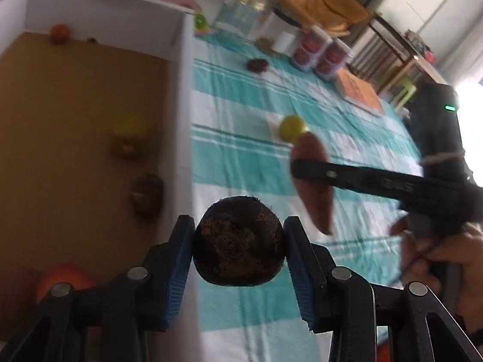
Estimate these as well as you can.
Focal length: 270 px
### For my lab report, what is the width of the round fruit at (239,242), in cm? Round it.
4 cm

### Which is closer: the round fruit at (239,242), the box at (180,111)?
The round fruit

